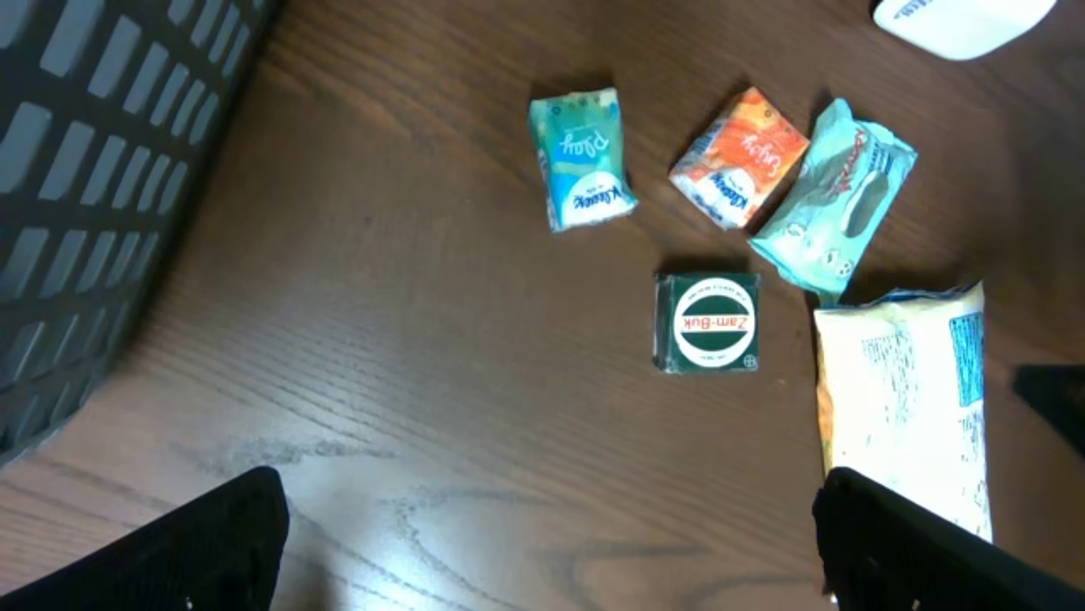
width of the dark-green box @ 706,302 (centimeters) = 7
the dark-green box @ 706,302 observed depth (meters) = 0.34
